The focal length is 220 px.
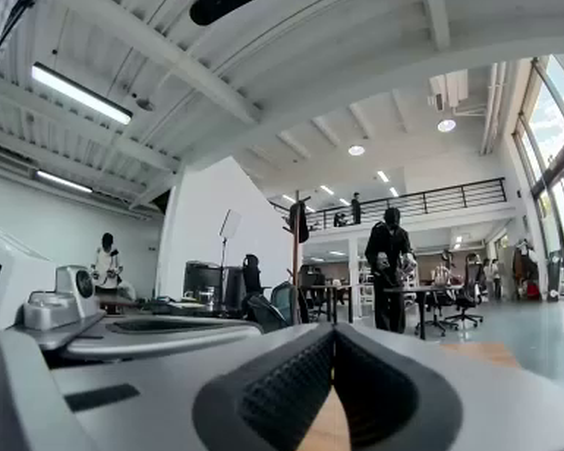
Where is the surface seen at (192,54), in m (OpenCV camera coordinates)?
(-0.879, -1.503, 1.704)

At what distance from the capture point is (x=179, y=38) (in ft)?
4.938

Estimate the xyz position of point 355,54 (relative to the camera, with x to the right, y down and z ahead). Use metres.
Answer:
(0.558, -1.469, 1.527)

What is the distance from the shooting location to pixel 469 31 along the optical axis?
3.020 ft

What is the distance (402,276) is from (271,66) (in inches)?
95.00

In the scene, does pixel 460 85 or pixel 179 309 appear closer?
pixel 179 309

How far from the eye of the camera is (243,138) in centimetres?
244.5

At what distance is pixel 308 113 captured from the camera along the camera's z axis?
1944mm

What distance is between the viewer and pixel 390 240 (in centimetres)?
210.4

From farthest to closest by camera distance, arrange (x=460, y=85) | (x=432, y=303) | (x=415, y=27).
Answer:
(x=460, y=85)
(x=432, y=303)
(x=415, y=27)

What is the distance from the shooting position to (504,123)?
3.051 meters

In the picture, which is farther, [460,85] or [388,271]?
[460,85]

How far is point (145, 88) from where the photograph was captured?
2.016 metres

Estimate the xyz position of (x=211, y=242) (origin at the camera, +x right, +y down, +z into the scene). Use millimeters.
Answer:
(-1163, 278, 3704)

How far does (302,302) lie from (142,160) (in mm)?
3204

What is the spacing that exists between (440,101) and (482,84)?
3.281 ft

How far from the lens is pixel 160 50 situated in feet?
4.749

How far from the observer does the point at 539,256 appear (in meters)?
2.554

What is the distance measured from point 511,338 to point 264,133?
3564 millimetres

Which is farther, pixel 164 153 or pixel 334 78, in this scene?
pixel 164 153

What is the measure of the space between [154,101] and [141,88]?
255mm

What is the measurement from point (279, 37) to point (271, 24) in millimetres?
131

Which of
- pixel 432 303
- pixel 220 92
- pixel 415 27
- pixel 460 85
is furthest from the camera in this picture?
pixel 460 85
